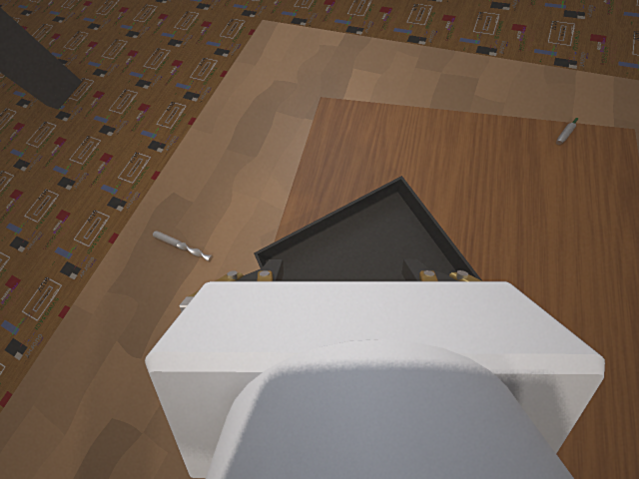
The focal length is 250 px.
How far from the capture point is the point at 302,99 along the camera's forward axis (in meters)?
0.37

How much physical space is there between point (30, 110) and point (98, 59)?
0.53m

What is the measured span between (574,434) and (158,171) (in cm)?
161.7

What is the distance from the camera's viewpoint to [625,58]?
3.962ft

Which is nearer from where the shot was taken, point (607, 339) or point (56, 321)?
point (607, 339)

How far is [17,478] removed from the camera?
0.25m

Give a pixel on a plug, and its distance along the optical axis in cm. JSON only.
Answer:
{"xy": [566, 132], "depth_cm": 29.8}

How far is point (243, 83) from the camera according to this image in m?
0.40

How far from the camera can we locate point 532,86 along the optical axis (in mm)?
336

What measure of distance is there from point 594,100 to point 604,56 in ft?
5.17

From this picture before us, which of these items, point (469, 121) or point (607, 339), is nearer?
point (607, 339)

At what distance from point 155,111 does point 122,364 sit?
1647 mm

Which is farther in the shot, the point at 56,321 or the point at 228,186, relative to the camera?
the point at 56,321

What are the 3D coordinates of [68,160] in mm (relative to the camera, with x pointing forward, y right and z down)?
(1395, -1424, -450)

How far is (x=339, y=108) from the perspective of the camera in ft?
1.18

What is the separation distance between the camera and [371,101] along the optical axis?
357 millimetres

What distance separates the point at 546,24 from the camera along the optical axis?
133.1cm

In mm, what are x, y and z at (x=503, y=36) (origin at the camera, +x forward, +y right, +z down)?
(1337, 1001, -1104)
